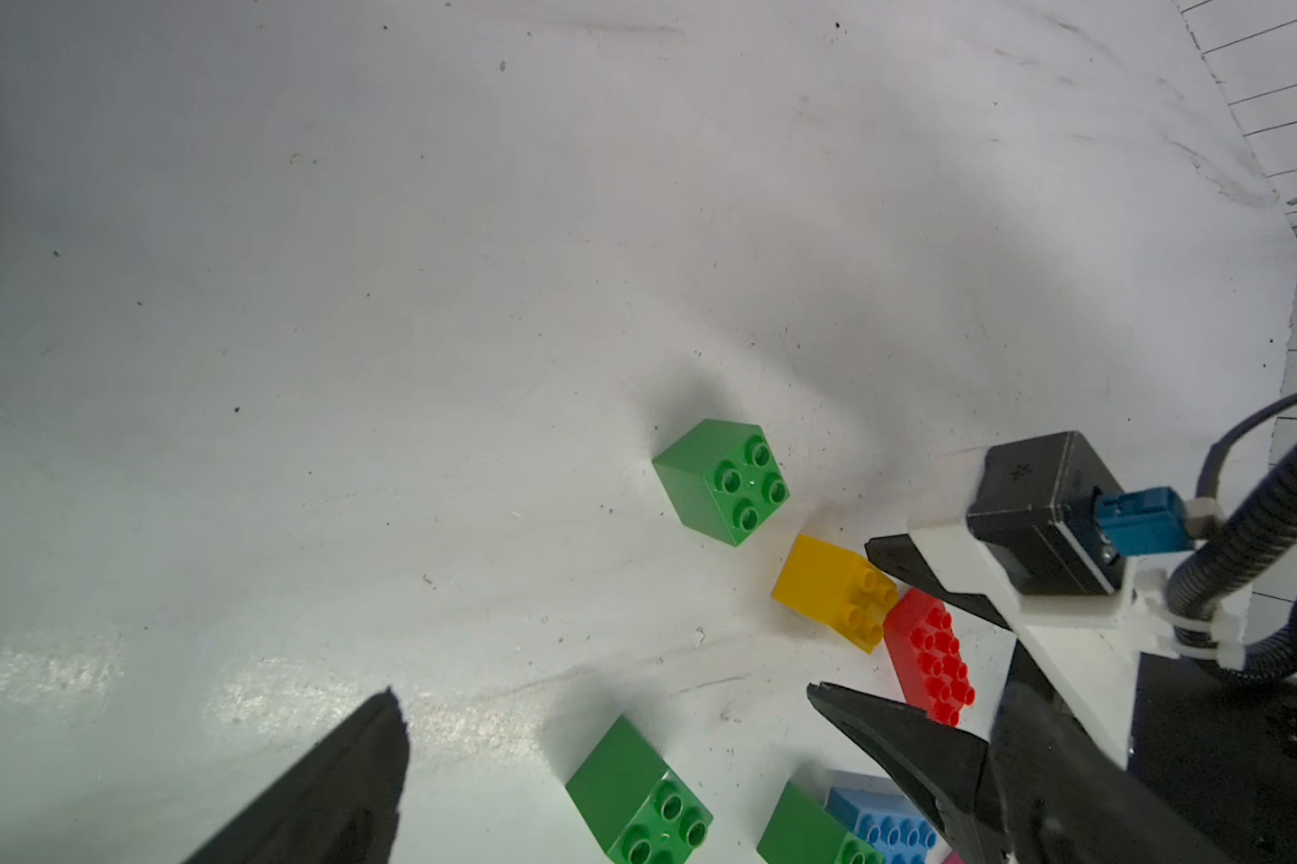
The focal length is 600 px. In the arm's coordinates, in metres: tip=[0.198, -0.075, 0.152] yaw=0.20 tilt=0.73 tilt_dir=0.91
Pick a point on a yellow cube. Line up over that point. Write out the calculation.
Yellow cube: pixel (833, 587)
Going straight down, the gripper lands at: (450, 525)
Offset right in the picture: about 0.151 m
Offset up in the picture: about -0.040 m
Picture right, in the arm's axes = (cos(yaw), sin(yaw)) = (cos(0.20), sin(0.20)) = (0.980, 0.199)
Picture up, in the arm's axes = (-sin(yaw), cos(yaw)) = (-0.199, 0.980)
Move = offset right * picture right + offset up * picture up = 0.151 * (0.980, 0.199) + (-0.040) * (-0.199, 0.980) = (0.156, -0.009) m
New position = tip + move = (0.198, -0.075) + (0.156, -0.009) = (0.354, -0.084) m
Length of the move = sqrt(0.156^2 + (-0.009)^2) = 0.156 m
Lined up to begin with (within 0.02 m)? 0.156 >= 0.02, so no
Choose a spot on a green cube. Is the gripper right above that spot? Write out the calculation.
Green cube: pixel (647, 820)
Going straight down, the gripper lands at: (450, 525)
Offset right in the picture: about 0.054 m
Offset up in the picture: about -0.095 m
Picture right, in the arm's axes = (cos(yaw), sin(yaw)) = (cos(0.20), sin(0.20)) = (0.980, 0.199)
Picture up, in the arm's axes = (-sin(yaw), cos(yaw)) = (-0.199, 0.980)
Move = offset right * picture right + offset up * picture up = 0.054 * (0.980, 0.199) + (-0.095) * (-0.199, 0.980) = (0.072, -0.082) m
New position = tip + move = (0.198, -0.075) + (0.072, -0.082) = (0.270, -0.157) m
Length of the move = sqrt(0.072^2 + (-0.082)^2) = 0.109 m
Lined up (within 0.02 m)? 0.109 >= 0.02, so no
